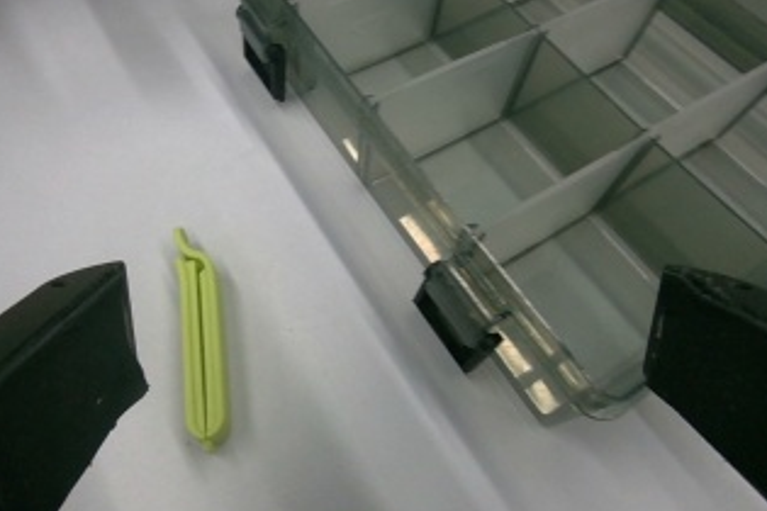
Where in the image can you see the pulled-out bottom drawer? The camera can't see the pulled-out bottom drawer from here.
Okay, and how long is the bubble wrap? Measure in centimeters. I can't find the bubble wrap in this picture.
